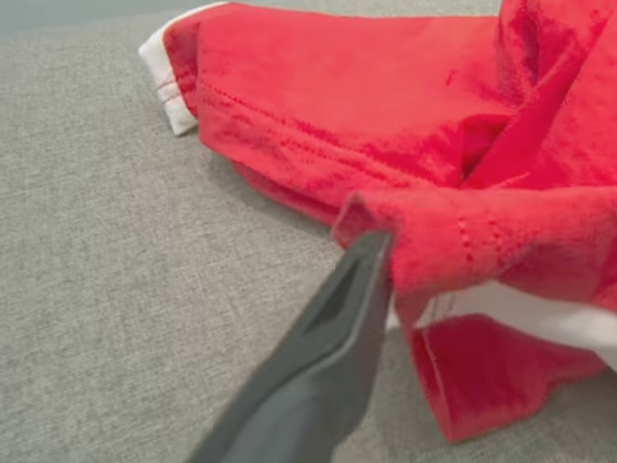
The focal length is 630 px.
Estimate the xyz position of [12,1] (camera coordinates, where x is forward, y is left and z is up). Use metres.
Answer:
(0.603, 0.241, 0.194)

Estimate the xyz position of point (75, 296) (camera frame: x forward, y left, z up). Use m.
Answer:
(0.196, 0.061, -0.018)

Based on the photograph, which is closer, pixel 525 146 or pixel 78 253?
pixel 525 146

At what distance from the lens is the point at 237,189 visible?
22.2cm

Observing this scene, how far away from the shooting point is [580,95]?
15.2cm

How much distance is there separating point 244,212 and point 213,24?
2.59 inches

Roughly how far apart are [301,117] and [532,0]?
0.257ft

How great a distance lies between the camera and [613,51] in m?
0.153

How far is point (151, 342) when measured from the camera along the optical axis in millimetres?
181

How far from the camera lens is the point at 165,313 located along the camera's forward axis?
0.187 meters

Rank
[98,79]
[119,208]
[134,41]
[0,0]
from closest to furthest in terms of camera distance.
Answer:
1. [119,208]
2. [98,79]
3. [134,41]
4. [0,0]

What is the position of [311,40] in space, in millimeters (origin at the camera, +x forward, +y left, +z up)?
(230, -2, 68)

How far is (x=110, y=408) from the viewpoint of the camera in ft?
0.554

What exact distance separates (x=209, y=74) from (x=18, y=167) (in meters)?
0.075

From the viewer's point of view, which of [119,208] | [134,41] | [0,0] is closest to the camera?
[119,208]

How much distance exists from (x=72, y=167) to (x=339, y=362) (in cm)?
18.4

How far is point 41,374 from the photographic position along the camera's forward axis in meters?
0.179

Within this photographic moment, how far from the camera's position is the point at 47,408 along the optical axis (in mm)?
172

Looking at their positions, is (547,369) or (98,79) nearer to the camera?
(547,369)

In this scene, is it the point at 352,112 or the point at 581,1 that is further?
the point at 352,112

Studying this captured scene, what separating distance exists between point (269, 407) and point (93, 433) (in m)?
0.104

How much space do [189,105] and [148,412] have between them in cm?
11.7

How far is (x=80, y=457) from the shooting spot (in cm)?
16.1
